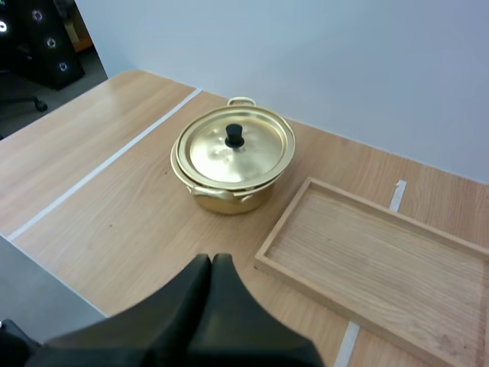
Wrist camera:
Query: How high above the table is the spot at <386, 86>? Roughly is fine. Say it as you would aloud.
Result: one hundred thirteen millimetres
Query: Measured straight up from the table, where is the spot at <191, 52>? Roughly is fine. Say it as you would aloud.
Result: eighty-one millimetres
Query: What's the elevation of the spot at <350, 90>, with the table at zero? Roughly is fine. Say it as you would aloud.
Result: ninety-one millimetres
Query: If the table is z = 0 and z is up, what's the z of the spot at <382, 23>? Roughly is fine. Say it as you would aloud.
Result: one hundred ninety-eight millimetres
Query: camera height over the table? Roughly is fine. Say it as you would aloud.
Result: three hundred fifty-one millimetres
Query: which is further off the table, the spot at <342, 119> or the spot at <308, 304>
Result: the spot at <342, 119>
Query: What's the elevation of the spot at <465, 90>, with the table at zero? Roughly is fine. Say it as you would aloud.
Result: one hundred thirty-six millimetres
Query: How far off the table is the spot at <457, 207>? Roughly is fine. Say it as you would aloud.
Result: zero millimetres
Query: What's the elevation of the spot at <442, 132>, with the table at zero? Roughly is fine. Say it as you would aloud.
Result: sixty-five millimetres
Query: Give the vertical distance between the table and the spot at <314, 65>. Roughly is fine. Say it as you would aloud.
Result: one hundred seventeen millimetres
